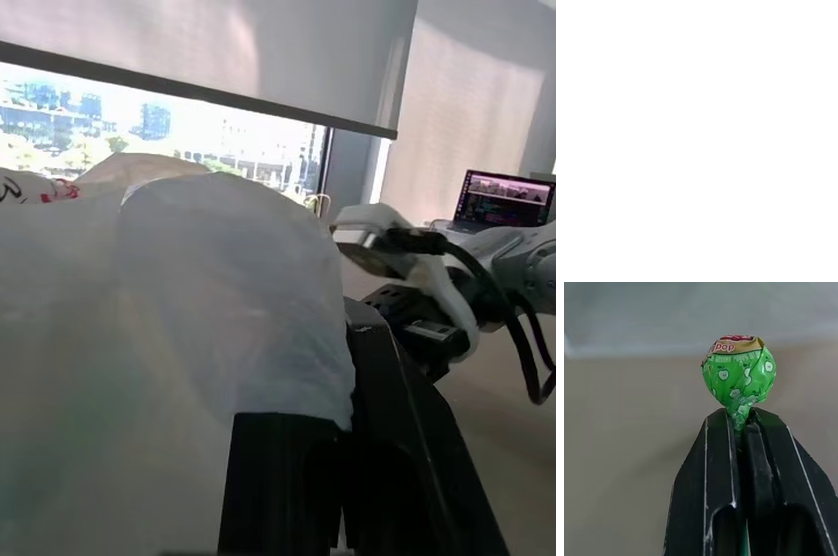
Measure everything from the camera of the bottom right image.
The distance between the lens and the small green-wrapped lollipop located at x=739, y=379 is 8.5 centimetres.
The width of the small green-wrapped lollipop located at x=739, y=379 is 2.2 centimetres.
